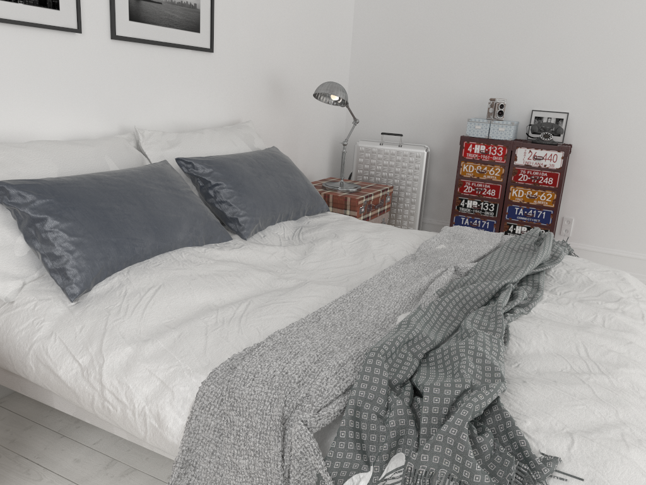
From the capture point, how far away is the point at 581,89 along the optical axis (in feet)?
13.1

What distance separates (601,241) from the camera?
13.6 feet

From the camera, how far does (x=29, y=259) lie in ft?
5.77

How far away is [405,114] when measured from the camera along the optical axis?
459 centimetres

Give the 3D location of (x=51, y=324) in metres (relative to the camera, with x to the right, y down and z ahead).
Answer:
(-0.79, 0.24, 1.64)

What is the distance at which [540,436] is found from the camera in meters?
1.20

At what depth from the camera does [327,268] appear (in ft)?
7.45

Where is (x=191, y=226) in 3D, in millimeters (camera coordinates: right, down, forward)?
(-504, -62, 2142)

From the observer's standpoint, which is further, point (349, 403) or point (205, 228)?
point (205, 228)

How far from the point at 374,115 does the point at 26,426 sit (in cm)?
356

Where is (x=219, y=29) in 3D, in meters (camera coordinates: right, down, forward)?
(-0.58, -1.19, 3.13)

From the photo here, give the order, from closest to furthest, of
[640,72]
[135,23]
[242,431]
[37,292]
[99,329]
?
[242,431]
[99,329]
[37,292]
[135,23]
[640,72]

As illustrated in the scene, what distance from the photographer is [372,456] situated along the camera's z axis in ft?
3.92

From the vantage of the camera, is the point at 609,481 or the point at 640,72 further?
the point at 640,72

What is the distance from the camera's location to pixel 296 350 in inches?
55.2

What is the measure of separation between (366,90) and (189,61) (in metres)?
2.07

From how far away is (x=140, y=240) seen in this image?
191cm

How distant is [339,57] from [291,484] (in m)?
3.89

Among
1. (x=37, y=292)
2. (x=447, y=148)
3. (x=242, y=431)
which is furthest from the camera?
(x=447, y=148)

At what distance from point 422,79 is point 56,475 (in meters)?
3.76

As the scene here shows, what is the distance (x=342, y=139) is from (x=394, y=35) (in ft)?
3.09

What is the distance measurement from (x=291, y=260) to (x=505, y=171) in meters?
2.36
